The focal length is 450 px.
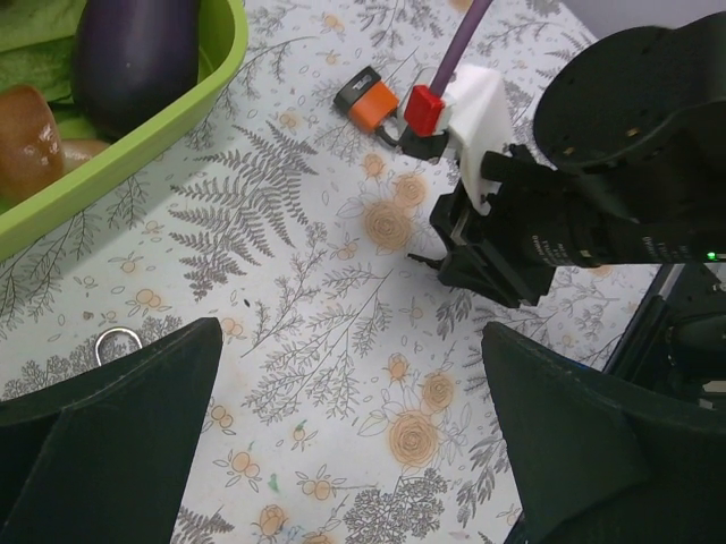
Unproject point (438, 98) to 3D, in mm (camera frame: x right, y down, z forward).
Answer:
(39, -83, 208)

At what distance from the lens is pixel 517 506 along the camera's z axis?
35.2 cm

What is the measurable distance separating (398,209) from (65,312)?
26.0 cm

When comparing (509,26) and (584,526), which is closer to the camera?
(584,526)

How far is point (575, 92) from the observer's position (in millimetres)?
170

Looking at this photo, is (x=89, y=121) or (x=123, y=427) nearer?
(x=123, y=427)

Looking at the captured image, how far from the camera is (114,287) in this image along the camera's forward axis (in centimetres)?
30.5

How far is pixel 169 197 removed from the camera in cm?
33.0

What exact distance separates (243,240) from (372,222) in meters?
0.107

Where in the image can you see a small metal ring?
(116, 340)

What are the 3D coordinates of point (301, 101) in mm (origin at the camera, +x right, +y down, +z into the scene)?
(-45, -150, 380)

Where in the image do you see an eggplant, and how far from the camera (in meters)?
(135, 57), 0.268 meters

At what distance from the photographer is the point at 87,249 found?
30.5 cm

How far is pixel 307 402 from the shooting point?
12.75 inches

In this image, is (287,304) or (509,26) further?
(509,26)

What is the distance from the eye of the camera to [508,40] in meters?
0.470

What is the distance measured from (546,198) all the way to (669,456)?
0.204 metres

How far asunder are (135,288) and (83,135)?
11.2cm

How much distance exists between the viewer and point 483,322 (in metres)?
0.381

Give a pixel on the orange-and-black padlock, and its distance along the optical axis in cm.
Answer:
(365,96), 37.5 cm
